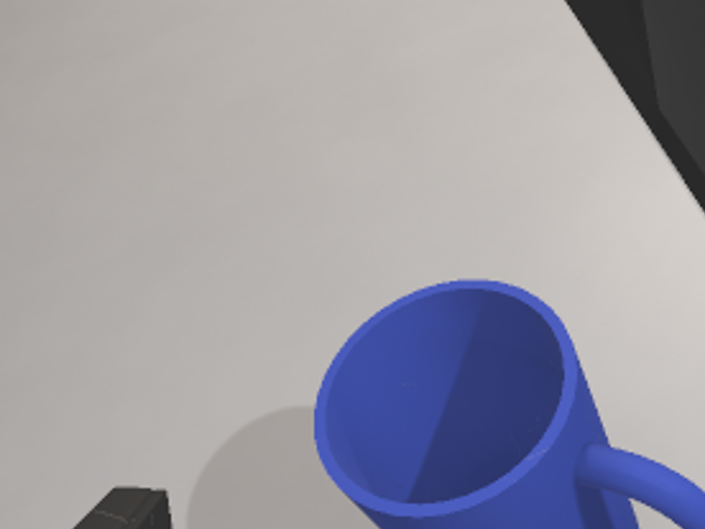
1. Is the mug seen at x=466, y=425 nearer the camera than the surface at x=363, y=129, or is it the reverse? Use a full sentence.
Out of the mug seen at x=466, y=425 and the surface at x=363, y=129, closest to the camera is the mug seen at x=466, y=425.
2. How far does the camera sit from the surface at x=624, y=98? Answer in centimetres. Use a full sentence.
Seen from the camera, the surface at x=624, y=98 lies at a depth of 38.9 cm.
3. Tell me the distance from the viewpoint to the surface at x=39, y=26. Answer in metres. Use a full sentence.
Along the camera's viewing axis, the surface at x=39, y=26 is 0.703 m out.
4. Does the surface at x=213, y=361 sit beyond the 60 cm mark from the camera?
no
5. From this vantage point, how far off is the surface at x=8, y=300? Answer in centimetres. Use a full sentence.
The surface at x=8, y=300 is at a depth of 48.1 cm.
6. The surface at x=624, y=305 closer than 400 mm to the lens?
yes
